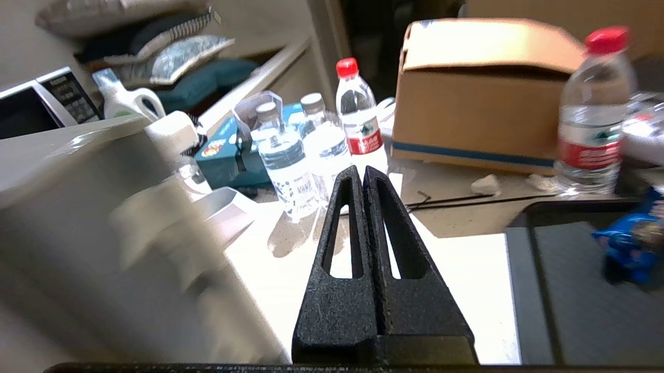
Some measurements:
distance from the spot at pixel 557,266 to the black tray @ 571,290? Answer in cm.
3.4 cm.

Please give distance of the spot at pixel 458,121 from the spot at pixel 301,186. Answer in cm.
27.4 cm.

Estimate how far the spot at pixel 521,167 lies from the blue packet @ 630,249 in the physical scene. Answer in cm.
20.3 cm.

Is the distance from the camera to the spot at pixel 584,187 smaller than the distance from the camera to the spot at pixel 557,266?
No.

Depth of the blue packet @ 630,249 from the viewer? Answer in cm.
35.3 cm.

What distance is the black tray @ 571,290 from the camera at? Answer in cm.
35.9 cm.

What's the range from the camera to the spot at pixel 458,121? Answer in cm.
52.1 cm.

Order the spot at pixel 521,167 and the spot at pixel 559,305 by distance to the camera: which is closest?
The spot at pixel 559,305.

